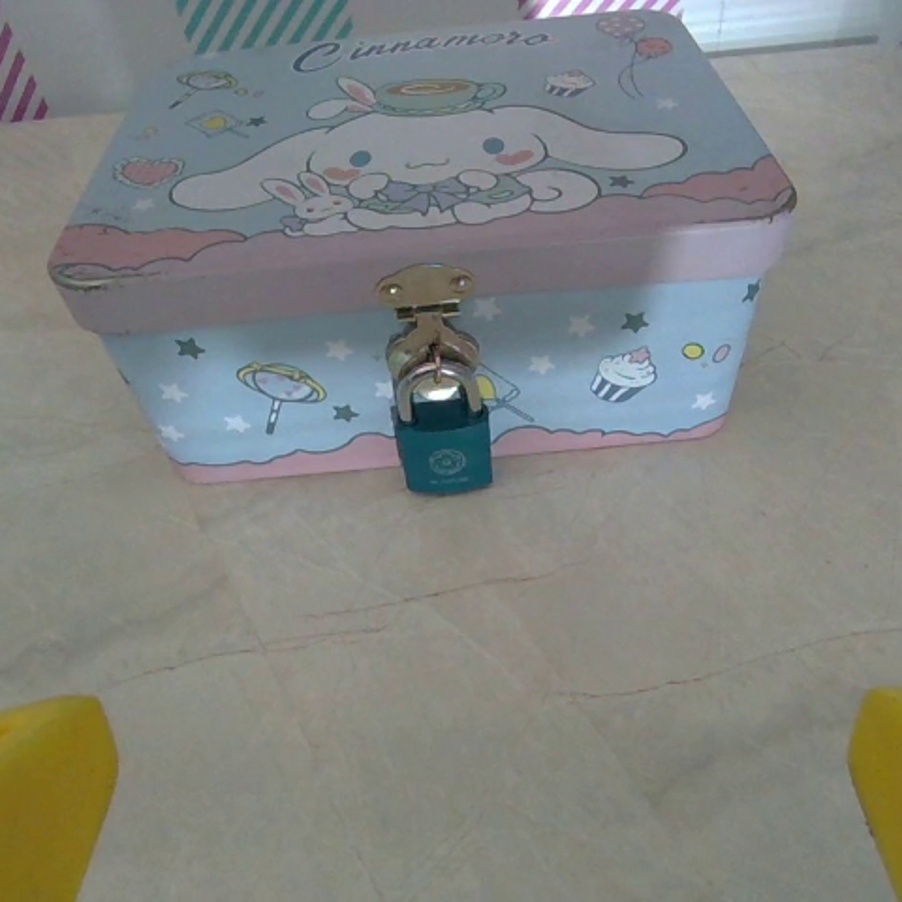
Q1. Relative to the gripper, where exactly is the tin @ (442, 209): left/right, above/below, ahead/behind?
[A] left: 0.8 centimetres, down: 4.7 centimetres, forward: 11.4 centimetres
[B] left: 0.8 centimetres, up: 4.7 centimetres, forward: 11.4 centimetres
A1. B

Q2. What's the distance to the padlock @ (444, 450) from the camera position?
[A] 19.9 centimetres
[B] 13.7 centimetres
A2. A

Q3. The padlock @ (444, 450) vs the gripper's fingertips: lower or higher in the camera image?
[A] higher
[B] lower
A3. A

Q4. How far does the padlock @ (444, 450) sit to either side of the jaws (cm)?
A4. Left: 0.9 centimetres.

